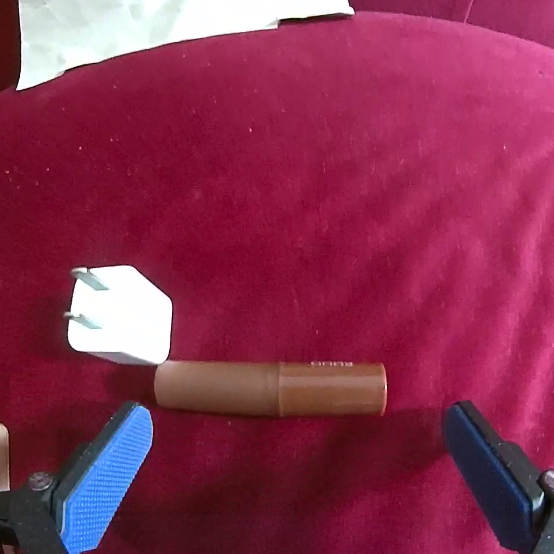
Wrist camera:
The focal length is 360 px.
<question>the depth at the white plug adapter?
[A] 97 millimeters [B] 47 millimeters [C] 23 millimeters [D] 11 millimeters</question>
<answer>[A] 97 millimeters</answer>
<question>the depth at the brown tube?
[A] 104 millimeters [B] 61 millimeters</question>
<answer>[A] 104 millimeters</answer>
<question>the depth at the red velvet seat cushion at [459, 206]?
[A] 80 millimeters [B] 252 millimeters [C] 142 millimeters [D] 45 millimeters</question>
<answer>[C] 142 millimeters</answer>
